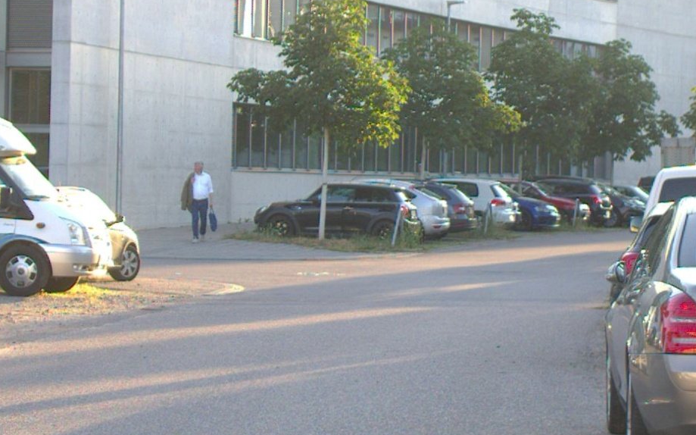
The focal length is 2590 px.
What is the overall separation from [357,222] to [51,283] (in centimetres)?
2450

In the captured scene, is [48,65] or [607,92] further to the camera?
[607,92]

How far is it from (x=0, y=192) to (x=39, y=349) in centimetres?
1248

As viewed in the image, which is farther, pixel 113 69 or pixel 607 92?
pixel 607 92

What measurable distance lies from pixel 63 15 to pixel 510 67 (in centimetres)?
2083

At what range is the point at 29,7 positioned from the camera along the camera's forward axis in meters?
60.3

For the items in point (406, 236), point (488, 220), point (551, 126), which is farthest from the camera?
point (551, 126)

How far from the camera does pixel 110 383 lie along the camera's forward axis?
20.7 m

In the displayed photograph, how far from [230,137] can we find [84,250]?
31511 millimetres

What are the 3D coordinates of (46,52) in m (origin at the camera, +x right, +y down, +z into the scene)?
(-7.03, -3.82, 60.28)

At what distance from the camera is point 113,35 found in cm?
5842

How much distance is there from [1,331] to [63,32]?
33.4 meters

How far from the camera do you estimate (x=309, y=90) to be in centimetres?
5858

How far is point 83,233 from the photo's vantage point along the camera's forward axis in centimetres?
3554

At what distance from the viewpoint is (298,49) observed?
72.2 metres

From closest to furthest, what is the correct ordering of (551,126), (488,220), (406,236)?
(406,236)
(488,220)
(551,126)

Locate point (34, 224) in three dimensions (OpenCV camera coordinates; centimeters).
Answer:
(-431, 10, 3558)

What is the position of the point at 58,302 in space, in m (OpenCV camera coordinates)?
(-3.79, 1.11, 33.92)

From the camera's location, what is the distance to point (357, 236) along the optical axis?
58.8 meters

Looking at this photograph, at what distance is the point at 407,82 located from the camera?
57.6 m

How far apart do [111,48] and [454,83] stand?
1152 centimetres

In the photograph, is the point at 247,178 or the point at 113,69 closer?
the point at 113,69

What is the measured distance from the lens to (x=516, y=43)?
77.6 m
